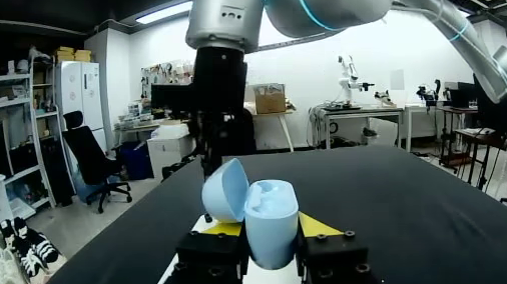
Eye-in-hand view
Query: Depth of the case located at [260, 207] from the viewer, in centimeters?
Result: 9.4 cm
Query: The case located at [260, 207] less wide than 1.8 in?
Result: yes
